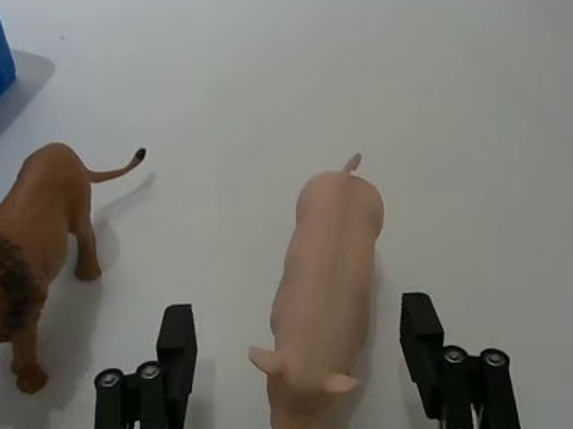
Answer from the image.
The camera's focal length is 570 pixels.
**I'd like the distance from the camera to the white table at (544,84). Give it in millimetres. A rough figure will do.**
301 mm

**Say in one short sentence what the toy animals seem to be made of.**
They seem to be made of plastic.

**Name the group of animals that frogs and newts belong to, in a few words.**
Amphibians

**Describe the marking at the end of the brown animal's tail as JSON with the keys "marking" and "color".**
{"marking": "dark tip", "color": "black"}

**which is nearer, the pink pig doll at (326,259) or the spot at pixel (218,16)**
the pink pig doll at (326,259)

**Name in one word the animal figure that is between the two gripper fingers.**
Pig

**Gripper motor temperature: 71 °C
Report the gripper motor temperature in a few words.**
71 °C

